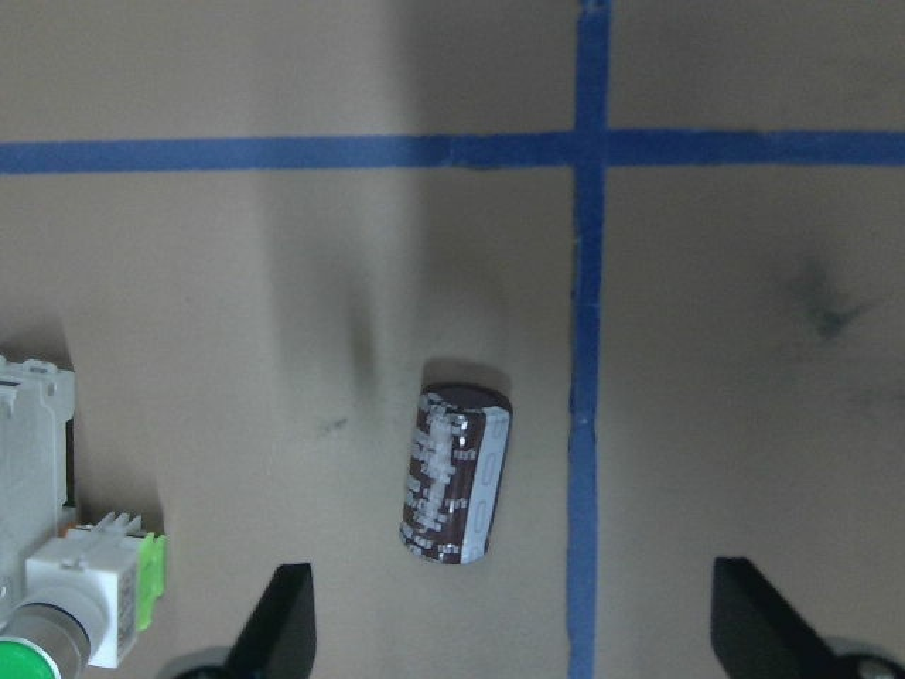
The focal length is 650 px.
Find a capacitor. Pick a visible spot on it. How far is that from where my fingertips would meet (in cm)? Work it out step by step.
Where the fingertips would meet: pixel (506, 576), depth ≈ 16.0 cm
Capacitor: pixel (463, 423), depth ≈ 19.6 cm
Forward = object depth - fingertip depth = 19.6 - 16.0 = 3.6 cm
Right of the fingertips ≈ -1.1 cm
Down from the fingertips ≈ -3.3 cm
Distance = √(forward² + right² + down²) = √(3.6² + (-1.1)² + (-3.3)²) = 5.0 cm
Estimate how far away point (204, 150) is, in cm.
20.5
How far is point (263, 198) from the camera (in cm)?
20.8
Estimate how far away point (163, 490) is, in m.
0.234
